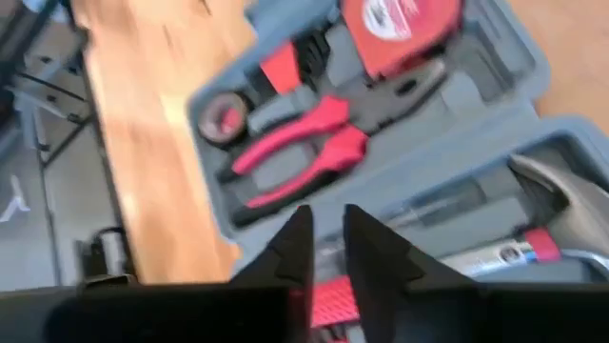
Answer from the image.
- Sideways, where's the hammer at (582,211) compared to the fingertips, in cm? It may not be in the frame, in which case answer "N/A".
= right: 10.3
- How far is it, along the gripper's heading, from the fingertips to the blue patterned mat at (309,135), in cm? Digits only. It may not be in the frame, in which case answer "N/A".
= N/A
